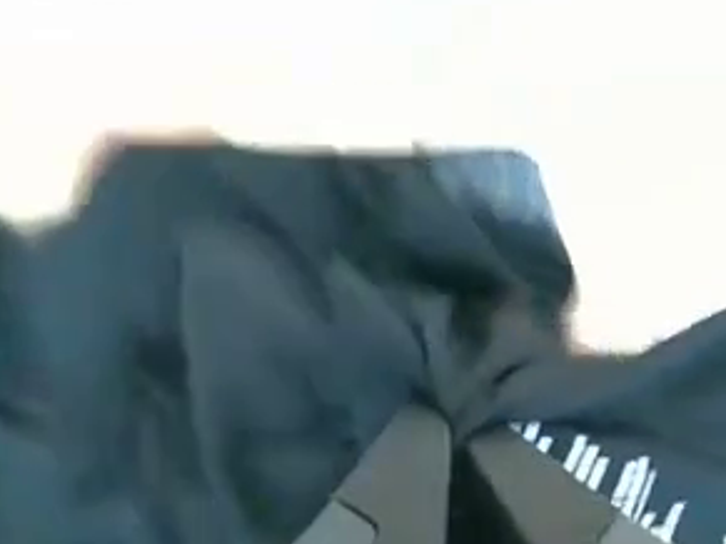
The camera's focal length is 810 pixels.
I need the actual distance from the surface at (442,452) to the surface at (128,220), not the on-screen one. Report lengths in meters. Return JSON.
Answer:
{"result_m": 0.16}
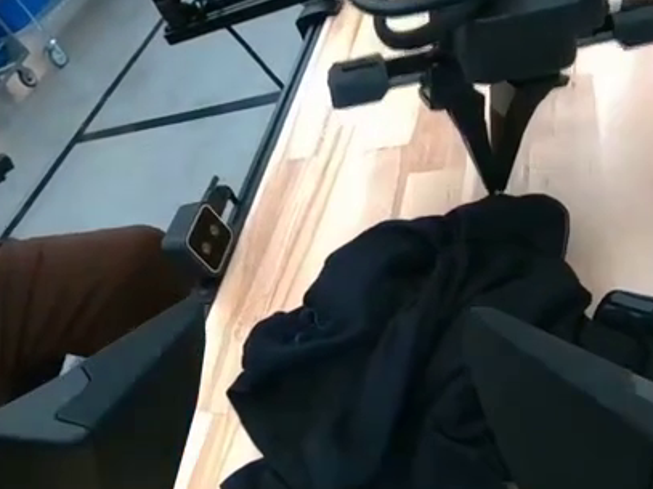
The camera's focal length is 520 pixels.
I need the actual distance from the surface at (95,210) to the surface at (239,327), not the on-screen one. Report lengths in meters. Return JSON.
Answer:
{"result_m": 1.86}
